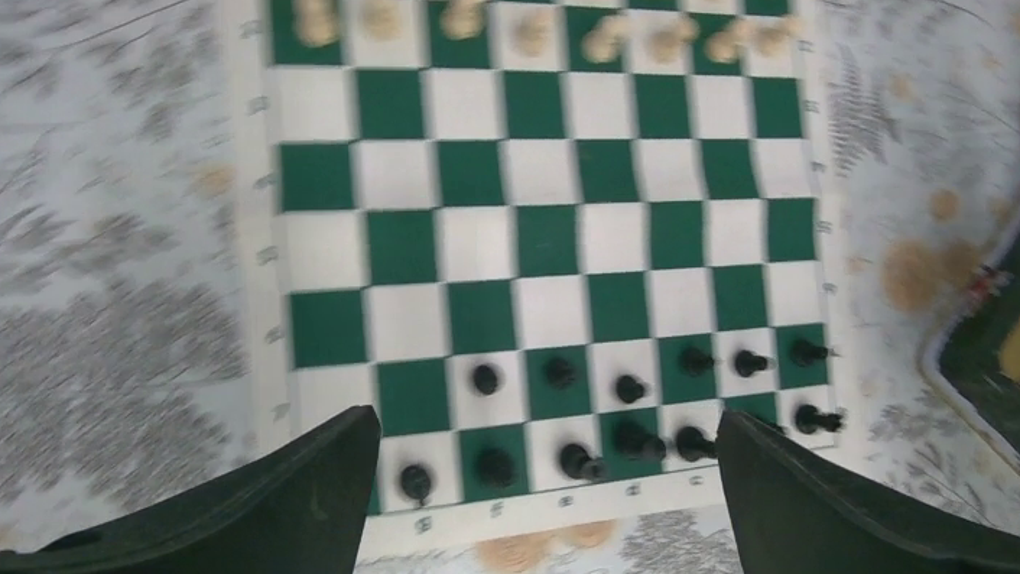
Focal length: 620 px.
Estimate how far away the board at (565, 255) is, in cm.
34.3
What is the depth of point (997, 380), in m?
0.341
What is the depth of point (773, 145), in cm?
36.4
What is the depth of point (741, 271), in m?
0.355
